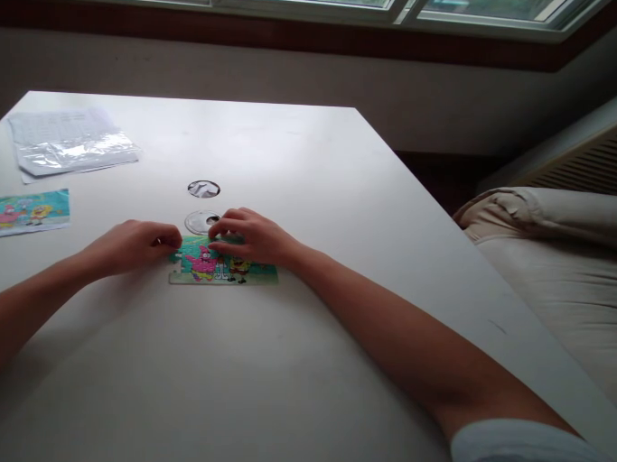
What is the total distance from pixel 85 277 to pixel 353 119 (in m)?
0.840

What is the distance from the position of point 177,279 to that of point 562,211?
1476 millimetres

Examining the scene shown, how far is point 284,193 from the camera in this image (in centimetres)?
54.8

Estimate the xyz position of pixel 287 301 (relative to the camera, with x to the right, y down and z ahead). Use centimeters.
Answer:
(-2.9, 12.4, 39.7)

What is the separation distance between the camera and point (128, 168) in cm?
46.0

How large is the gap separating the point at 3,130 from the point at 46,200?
0.310 meters

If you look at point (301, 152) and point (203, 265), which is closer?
point (203, 265)

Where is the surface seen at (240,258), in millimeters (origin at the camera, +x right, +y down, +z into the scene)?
(-98, 56, 412)

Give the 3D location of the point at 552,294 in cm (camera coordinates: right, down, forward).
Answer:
(79.8, 28.5, 136.0)

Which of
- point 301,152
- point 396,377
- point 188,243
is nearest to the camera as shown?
point 396,377

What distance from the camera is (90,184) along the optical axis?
405 millimetres

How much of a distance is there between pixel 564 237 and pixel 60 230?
1.701 metres

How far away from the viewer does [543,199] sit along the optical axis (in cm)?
136.8

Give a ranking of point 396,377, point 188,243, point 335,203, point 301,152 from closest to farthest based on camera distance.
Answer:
point 396,377 < point 188,243 < point 335,203 < point 301,152

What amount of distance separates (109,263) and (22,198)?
0.944 feet

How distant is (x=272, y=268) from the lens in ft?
1.387

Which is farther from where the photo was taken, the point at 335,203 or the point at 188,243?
the point at 335,203

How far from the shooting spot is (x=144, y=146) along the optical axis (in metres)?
0.511

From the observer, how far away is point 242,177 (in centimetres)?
54.7

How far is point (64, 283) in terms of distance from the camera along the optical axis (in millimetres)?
230

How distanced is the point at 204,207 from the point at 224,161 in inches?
7.16

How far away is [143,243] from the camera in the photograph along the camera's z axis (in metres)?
0.299

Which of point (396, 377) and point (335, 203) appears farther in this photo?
point (335, 203)
